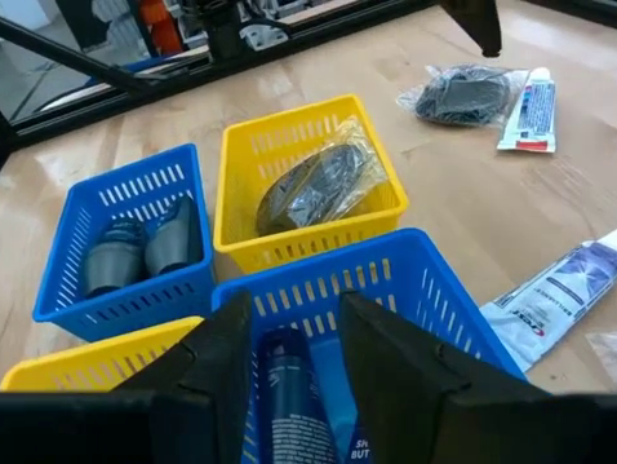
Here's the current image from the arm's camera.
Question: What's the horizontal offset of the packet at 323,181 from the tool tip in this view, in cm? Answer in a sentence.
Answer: The arm's lateral step to align the jaws with the packet at 323,181 is 3.7 cm right.

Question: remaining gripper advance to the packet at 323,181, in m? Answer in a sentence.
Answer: In the gripper's forward direction, the gap from the tips to the packet at 323,181 measures 0.184 m.

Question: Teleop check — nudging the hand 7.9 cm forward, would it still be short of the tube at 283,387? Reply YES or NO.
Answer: NO

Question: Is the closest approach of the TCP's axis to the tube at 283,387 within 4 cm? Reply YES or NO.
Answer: NO

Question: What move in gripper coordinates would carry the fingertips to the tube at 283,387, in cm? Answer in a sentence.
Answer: Using the gripper's own axes, the move from the fingertips to the tube at 283,387 is 0.3 cm right, 8.0 cm down and 6.3 cm forward.

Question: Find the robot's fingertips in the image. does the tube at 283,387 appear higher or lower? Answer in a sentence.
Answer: The tube at 283,387 is lower in the image.

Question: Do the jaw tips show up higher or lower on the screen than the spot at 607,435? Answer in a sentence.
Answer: The jaw tips are higher in the shot.

